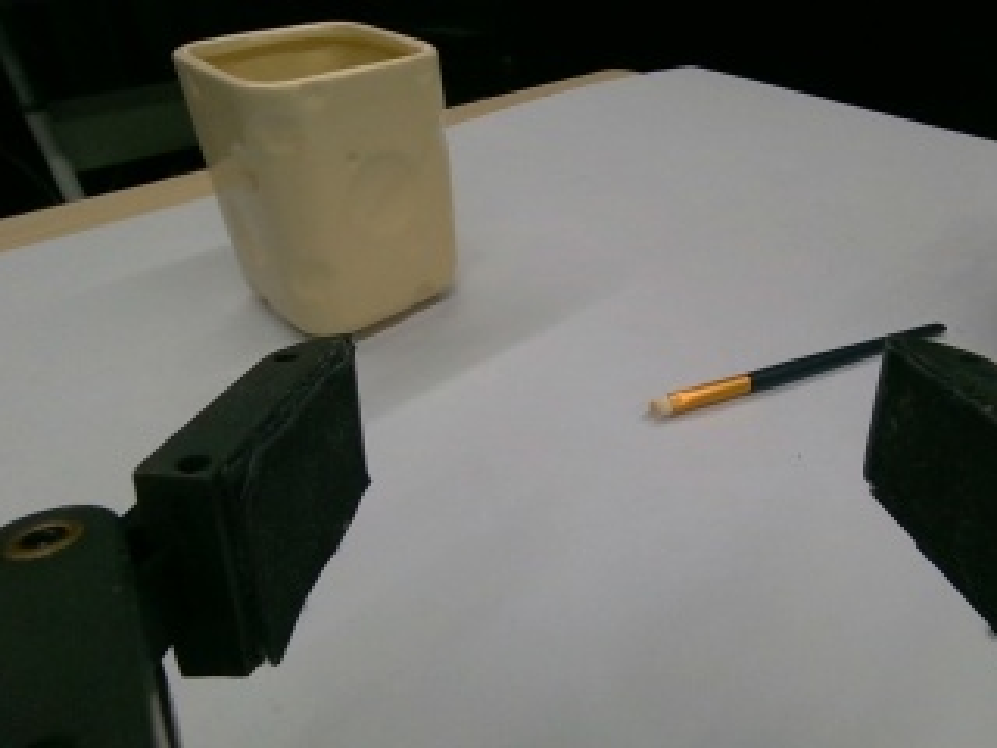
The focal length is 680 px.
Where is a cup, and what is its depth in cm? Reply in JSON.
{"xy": [313, 98], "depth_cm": 23.0}
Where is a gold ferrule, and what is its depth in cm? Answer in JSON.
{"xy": [730, 388], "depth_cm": 26.5}
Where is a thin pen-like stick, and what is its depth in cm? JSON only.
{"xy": [690, 397], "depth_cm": 25.9}
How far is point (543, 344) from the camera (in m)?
0.298
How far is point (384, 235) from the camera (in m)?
0.276
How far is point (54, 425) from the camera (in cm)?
25.3
